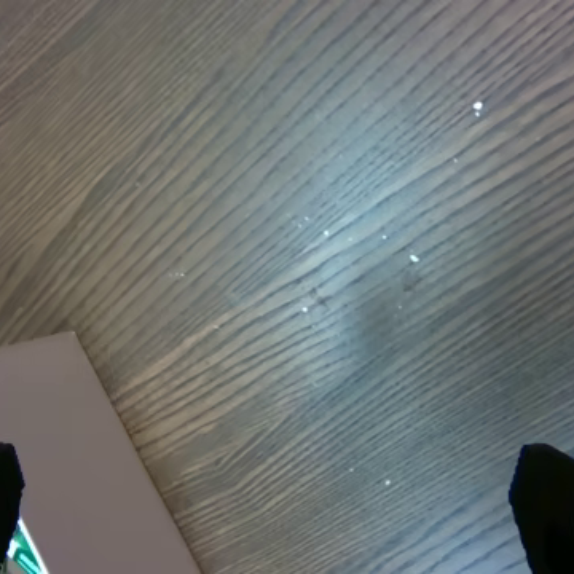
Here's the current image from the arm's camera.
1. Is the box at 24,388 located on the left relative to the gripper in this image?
yep
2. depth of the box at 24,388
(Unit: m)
0.294 m
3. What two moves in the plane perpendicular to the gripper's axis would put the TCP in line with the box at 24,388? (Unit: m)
left 0.135 m, down 0.105 m
